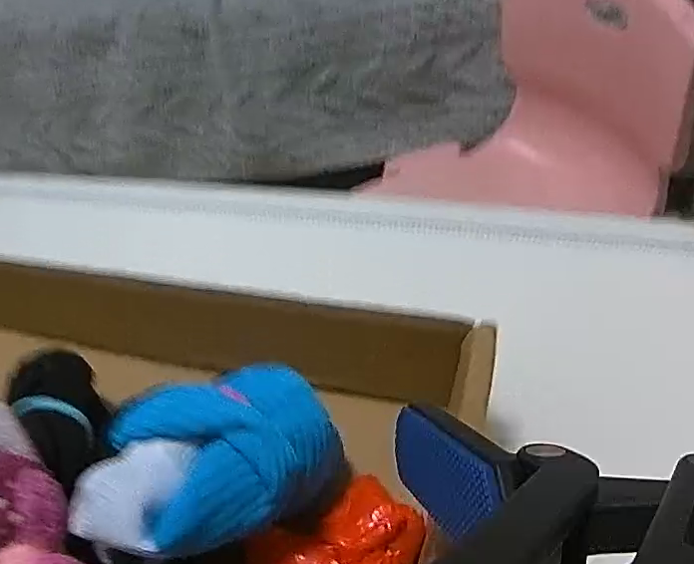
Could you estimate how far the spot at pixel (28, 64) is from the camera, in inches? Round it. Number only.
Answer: 42
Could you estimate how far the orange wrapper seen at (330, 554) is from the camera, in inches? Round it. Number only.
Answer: 8
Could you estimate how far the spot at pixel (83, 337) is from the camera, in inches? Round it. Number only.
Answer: 12
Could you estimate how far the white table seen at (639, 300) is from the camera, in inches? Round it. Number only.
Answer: 12
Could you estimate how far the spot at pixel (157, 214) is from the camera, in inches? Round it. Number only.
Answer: 15
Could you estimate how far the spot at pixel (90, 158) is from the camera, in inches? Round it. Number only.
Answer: 46
